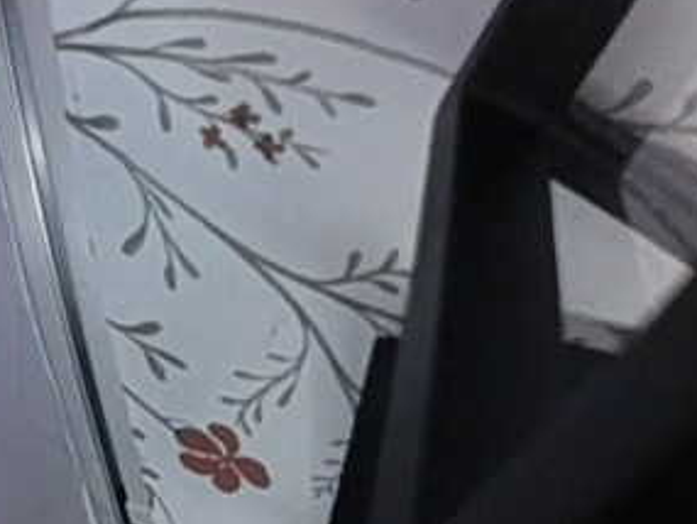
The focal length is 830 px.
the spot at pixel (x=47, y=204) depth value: 19.6 cm
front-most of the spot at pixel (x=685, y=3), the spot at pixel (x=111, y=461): the spot at pixel (x=685, y=3)
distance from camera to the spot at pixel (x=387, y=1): 10.0 cm
